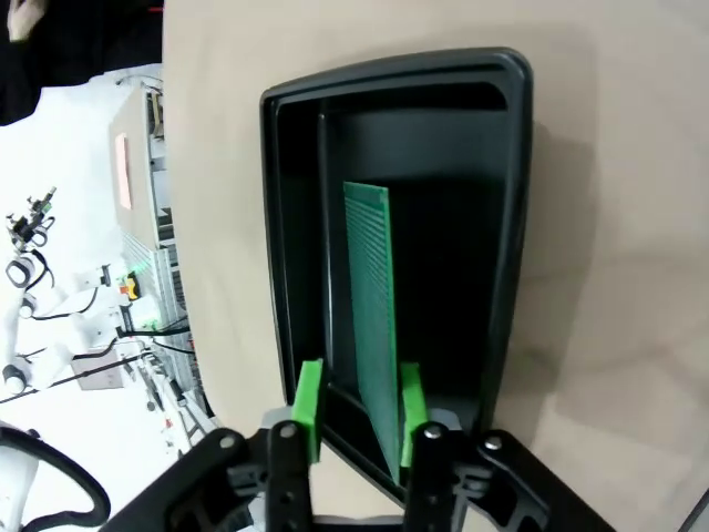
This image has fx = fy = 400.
Which is closer to where the photo was taken from, point (597, 218) or point (293, 335)?
(A) point (293, 335) (B) point (597, 218)
=> B
Point (198, 36) from point (503, 153), distance?
(A) 32 centimeters (B) 59 centimeters
=> A
Is point (530, 394) farther from the camera than point (410, 437)?
(A) Yes (B) No
=> A
How big is the depth gap between point (198, 36) and point (566, 195)?
(A) 19 centimeters (B) 13 centimeters
=> A
Please report the distance between the lens and point (503, 153).
(A) 24 centimeters (B) 7 centimeters (C) 12 centimeters (D) 3 centimeters
=> C
how far away is point (293, 335) from point (530, 394)
(A) 29 centimeters (B) 20 centimeters (C) 9 centimeters (D) 13 centimeters
=> D
